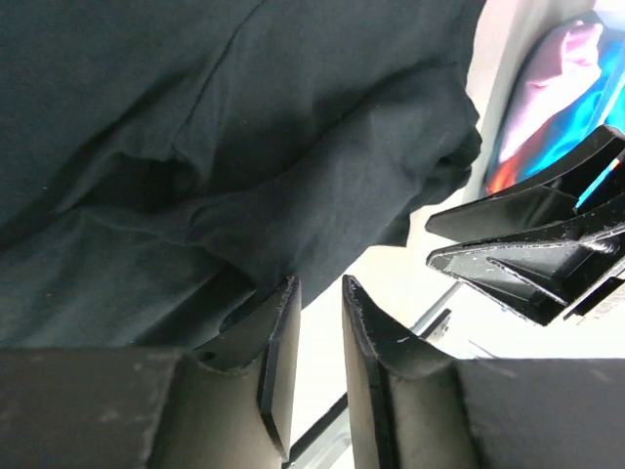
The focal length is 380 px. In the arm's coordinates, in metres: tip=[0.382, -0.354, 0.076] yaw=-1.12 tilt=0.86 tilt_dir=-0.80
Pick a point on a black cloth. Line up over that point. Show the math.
Black cloth: at (205, 150)
Where the gripper would land: (300, 271)
Gap right in the image ≈ -0.016 m
Gap up in the image ≈ 0.050 m
Image right, in the arm's axes = (cos(yaw), sin(yaw)) = (cos(-1.12), sin(-1.12)) = (0.436, -0.900)
Image up, in the arm's axes = (-sin(yaw), cos(yaw)) = (0.900, 0.436)
Move = gap right × image right + gap up × image up = -0.016 × (0.436, -0.900) + 0.050 × (0.900, 0.436) = (0.038, 0.036) m
Goal = tip + move = (0.382, -0.354) + (0.038, 0.036) = (0.420, -0.318) m
Length of the move = √(0.038² + 0.036²) = 0.052 m
Lined up before the move (within 0.02 m)? 0.052 ≥ 0.02, so no
